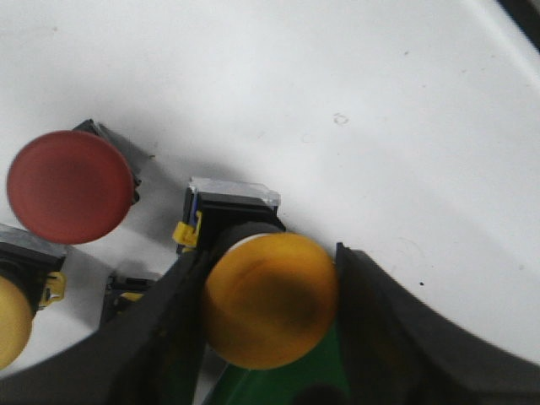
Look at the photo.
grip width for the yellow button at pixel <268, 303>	3.8 cm
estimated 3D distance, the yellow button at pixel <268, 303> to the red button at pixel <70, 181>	7.8 cm
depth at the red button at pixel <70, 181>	13.7 cm
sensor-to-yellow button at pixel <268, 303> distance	10.9 cm
